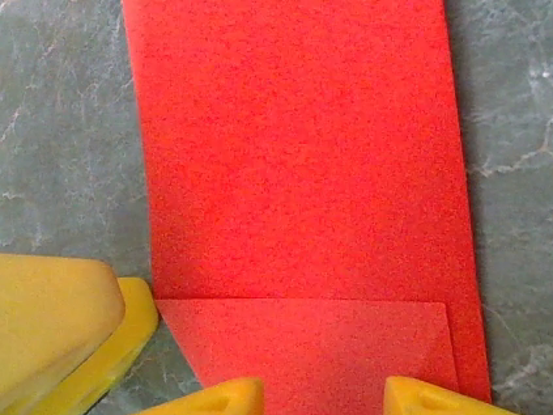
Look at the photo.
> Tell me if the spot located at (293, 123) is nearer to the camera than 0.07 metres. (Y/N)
N
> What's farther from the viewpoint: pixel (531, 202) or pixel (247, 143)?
pixel (247, 143)
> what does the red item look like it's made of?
It looks like folded paper or thin card.
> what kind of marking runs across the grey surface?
pale, marble-like veins
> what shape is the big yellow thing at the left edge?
It's a chunky block shape with rounded corners.
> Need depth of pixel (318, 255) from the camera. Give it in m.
0.103 metres
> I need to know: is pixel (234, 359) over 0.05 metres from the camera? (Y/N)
Y
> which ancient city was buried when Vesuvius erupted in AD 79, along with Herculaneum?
Pompeii was buried in that eruption.
